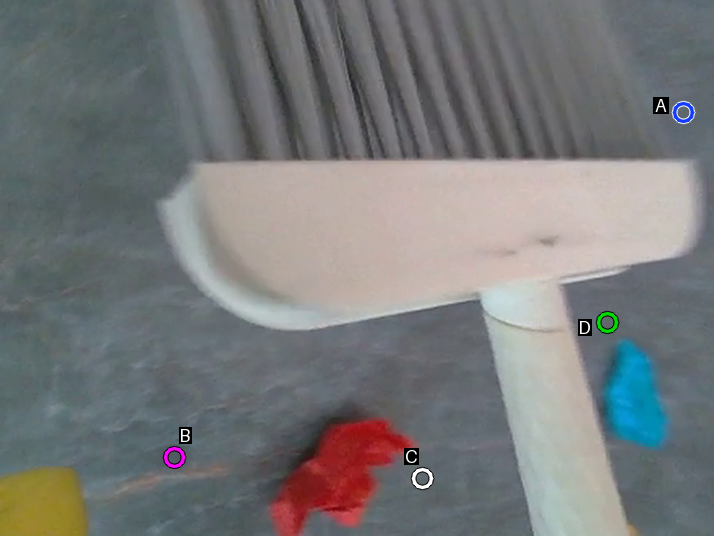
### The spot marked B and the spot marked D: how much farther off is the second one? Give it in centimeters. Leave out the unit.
15.1

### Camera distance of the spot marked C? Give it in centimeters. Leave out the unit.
39.7

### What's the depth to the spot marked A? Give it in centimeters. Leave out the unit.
50.2

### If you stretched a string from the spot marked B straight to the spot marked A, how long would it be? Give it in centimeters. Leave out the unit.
45.6

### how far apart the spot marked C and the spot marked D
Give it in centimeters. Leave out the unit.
18.8

